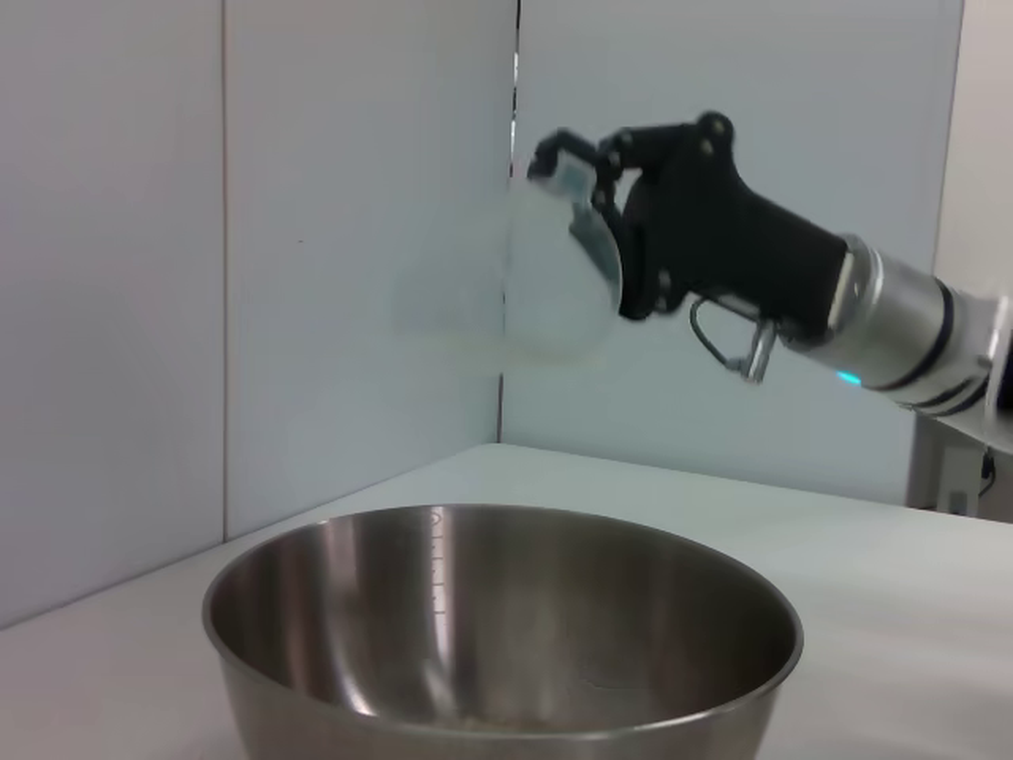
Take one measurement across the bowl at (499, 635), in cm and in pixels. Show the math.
True size ≈ 21.2 cm
Edge pixels: (206, 632), (801, 632)
Size in the image = 801 - 206 = 595 px
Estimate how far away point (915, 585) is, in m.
0.653
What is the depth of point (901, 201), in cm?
85.3
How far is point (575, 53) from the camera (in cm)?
98.6
